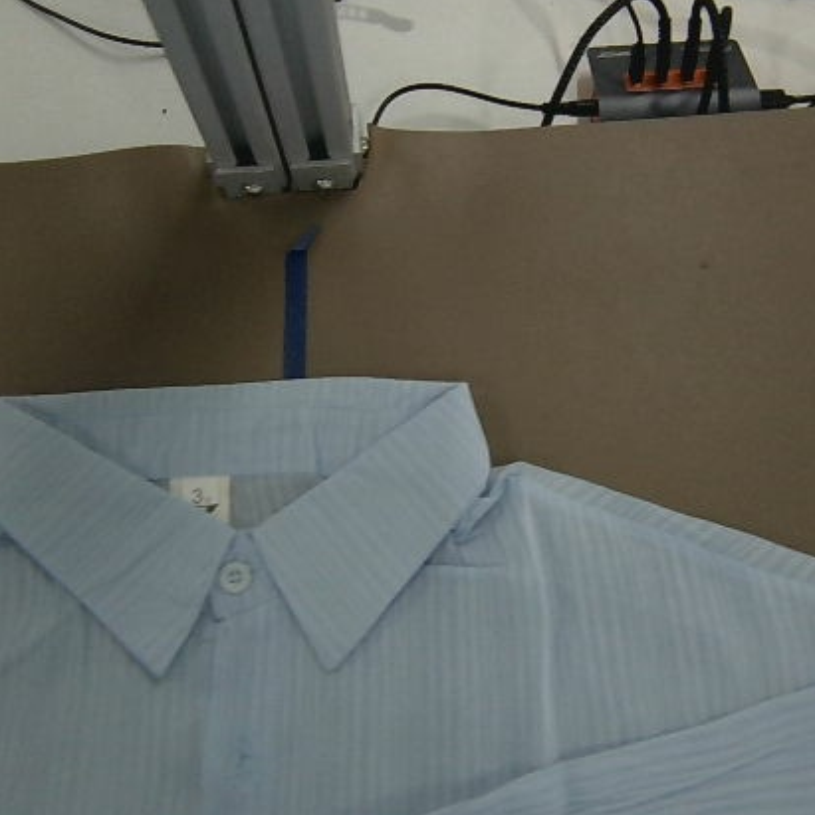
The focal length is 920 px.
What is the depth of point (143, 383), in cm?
40.1
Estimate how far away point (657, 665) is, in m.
0.356
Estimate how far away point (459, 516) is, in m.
0.368
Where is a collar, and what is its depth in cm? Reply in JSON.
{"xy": [60, 470], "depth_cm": 38.4}
